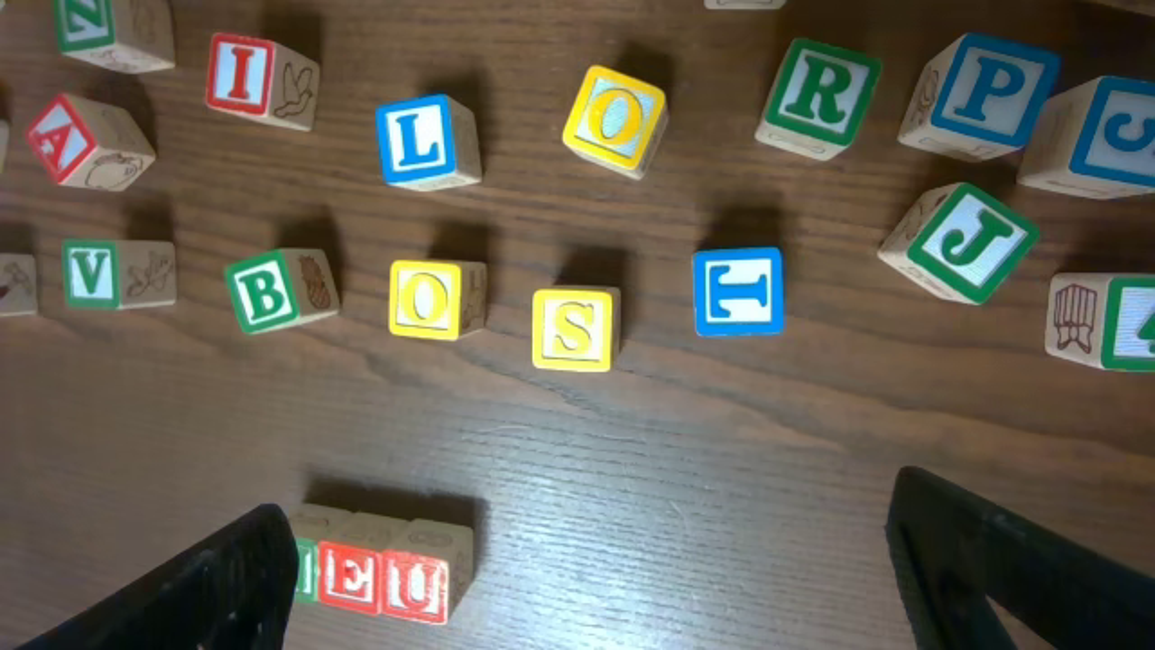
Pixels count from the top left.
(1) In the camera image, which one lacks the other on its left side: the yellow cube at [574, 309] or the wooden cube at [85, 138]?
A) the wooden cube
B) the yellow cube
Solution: A
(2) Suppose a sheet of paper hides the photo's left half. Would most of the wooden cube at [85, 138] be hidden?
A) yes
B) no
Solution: A
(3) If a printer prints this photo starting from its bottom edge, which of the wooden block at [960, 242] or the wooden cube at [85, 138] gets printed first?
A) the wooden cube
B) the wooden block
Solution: B
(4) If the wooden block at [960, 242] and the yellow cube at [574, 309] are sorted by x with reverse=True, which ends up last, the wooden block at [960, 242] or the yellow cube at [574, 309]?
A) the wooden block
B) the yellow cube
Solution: B
